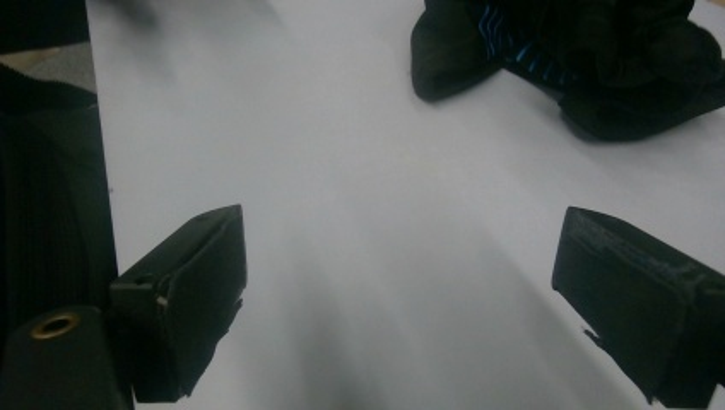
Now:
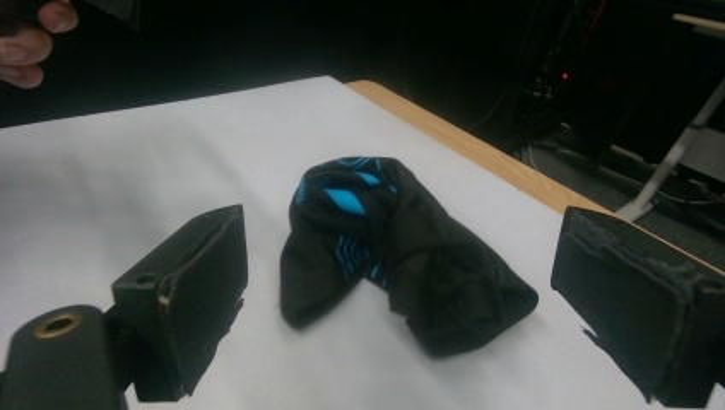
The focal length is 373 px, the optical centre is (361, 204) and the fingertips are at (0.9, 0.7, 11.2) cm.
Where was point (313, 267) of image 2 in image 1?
[451, 38]
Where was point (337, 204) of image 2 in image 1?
out of view
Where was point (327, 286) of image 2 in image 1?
[468, 55]
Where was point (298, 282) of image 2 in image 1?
[431, 53]
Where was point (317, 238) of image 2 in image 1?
[458, 5]
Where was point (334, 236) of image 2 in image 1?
[479, 4]
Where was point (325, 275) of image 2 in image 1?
[466, 46]
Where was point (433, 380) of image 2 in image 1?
[589, 161]
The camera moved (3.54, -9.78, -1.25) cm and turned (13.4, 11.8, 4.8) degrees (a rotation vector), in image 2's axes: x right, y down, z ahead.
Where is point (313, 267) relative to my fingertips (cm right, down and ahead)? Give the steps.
Match in image 1: (451, 38)
Lens distortion: small
Corrected for the turn = (451, 38) rotated by (-13.4, -11.8, -4.8) degrees = (359, 134)
Shift in y = 134 - 267 = -133 px
Pixels from centre = 134 - 204 = -70 px
Depth = (focal length * move down - pixels from centre * move ahead) / shift = (373 * (-9.78) - (-70) * (-1.25)) / (-133) = (-3647.94 - 87.5) / (-133) = -3735.44 / (-133) = 28.1 cm
Right of the camera = (x - centre x) * depth / focal length = (313 - 361) * 28.1 / 373 = -3.6 cm
Down from the camera = (y - centre y) * depth / focal length = (267 - 204) * 28.1 / 373 = 4.7 cm
From the fingertips = (right, down, depth) - fingertips = (-3.6, 4.7, 28.1) - (0.9, 0.7, 11.2) = (-4.5, 4.0, 16.9) cm
Would the fingertips close on that exact spot? no
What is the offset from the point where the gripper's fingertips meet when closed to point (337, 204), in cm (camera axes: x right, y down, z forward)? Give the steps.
Match in image 1: out of view, so can't triangulate
Depth by eye ≈ 26.4 cm
Right of the camera = (x - centre x) * depth / focal length = (337 - 361) * 26.4 / 373 = -1.7 cm
Down from the camera = (y - centre y) * depth / focal length = (204 - 204) * 26.4 / 373 = 0.0 cm
From the fingertips = (right, down, depth) - fingertips = (-1.7, 0.0, 26.4) - (0.9, 0.7, 11.2) = (-2.6, -0.7, 15.2) cm
Would the fingertips close on that exact spot? no
